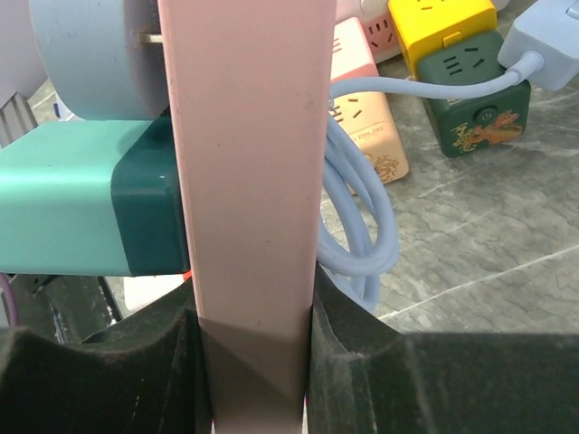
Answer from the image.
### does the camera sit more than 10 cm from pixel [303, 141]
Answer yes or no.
No

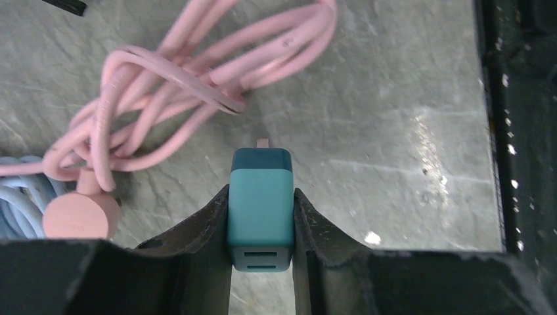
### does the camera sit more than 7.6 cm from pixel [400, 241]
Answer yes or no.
Yes

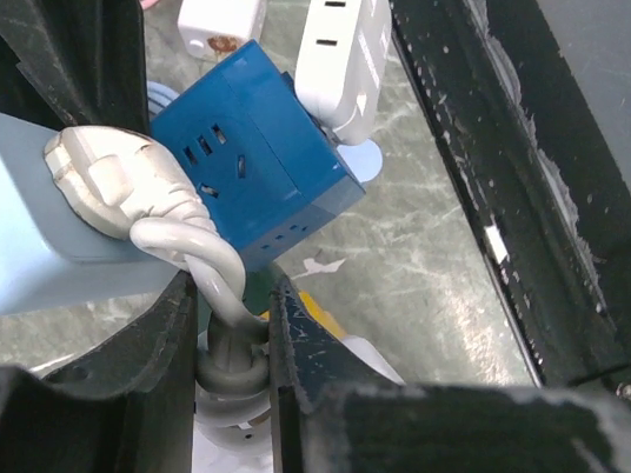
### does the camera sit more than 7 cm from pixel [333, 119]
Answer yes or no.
Yes

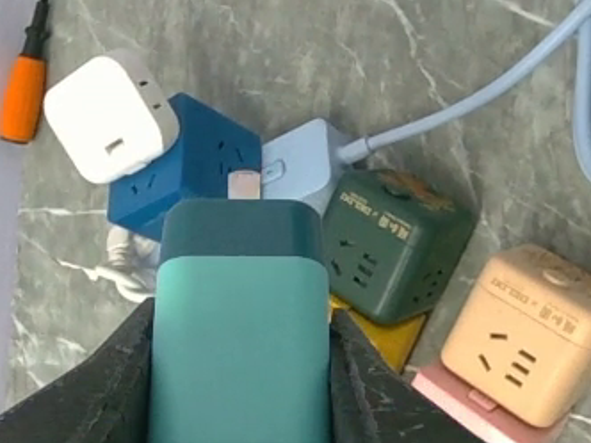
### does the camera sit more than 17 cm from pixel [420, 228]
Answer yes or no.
Yes

